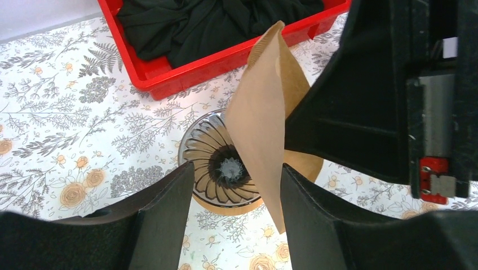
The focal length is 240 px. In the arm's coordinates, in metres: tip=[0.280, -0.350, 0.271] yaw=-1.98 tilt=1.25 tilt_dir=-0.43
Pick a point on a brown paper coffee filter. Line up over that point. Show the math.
Brown paper coffee filter: pixel (273, 88)
Spot straight below the gripper: (232, 196)
Offset right in the picture ≈ 0.020 m
Offset up in the picture ≈ 0.040 m
Picture right, in the arm's axes = (cos(yaw), sin(yaw)) = (cos(-1.98), sin(-1.98)) = (-0.398, -0.917)
Picture up, in the arm's axes = (-sin(yaw), cos(yaw)) = (0.917, -0.398)
Move = offset right × picture right + offset up × picture up = 0.020 × (-0.398, -0.917) + 0.040 × (0.917, -0.398) = (0.029, -0.034) m
Goal = tip + move = (0.280, -0.350) + (0.029, -0.034) = (0.309, -0.384) m
Length of the move = √(0.029² + (-0.034)²) = 0.045 m
Lined up before moving (within 0.02 m)? 0.045 ≥ 0.02, so no
